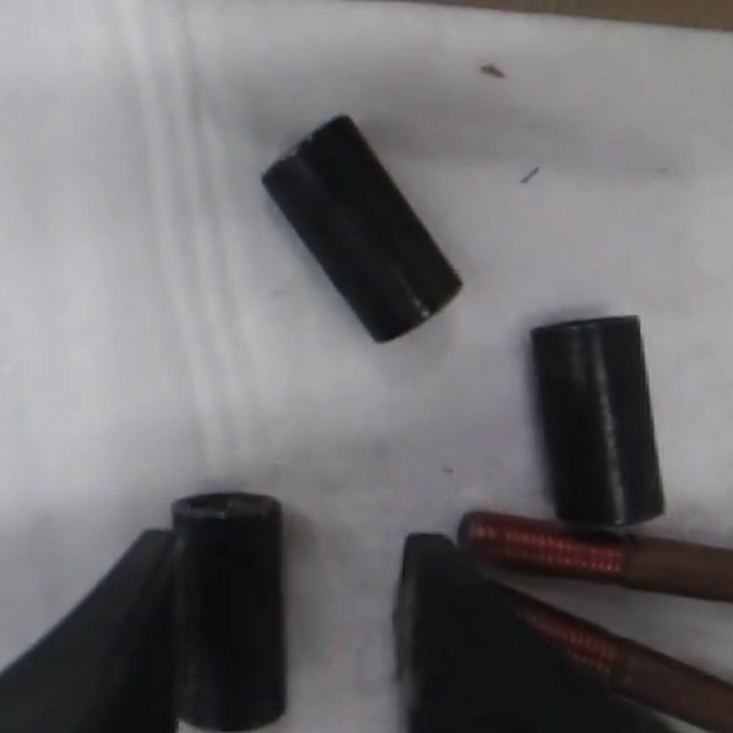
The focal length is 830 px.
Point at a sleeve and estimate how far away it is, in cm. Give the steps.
Position in the image: (230, 612)
Opposite edges: (226, 492), (232, 731)
Size in pixels = √((232 − 226)² + (731 − 492)²) = 239 px
Actual size ≈ 3.7 cm
Depth = focal length × actual size ÷ size in pixels = 830 × 3.7 ÷ 239 = 12.8 cm
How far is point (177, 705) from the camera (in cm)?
12.1
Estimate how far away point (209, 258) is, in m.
0.14
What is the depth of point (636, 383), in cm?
14.0
